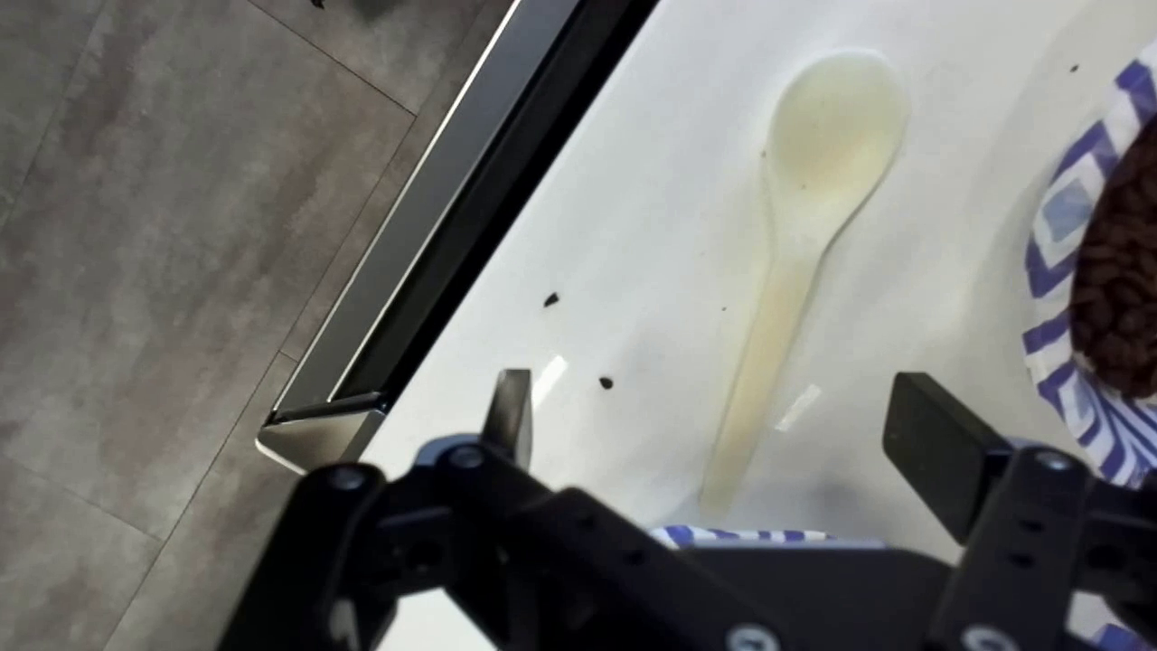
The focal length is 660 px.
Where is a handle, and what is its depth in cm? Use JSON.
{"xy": [793, 272], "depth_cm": 20.2}
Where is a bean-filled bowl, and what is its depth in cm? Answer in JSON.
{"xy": [1106, 376], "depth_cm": 20.1}
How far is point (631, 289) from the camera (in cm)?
20.5
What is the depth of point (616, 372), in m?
0.213
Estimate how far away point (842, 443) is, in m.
0.219
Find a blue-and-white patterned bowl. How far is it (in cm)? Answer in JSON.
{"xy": [1110, 421], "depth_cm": 18.5}
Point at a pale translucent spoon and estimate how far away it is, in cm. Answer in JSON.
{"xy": [841, 111], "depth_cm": 18.6}
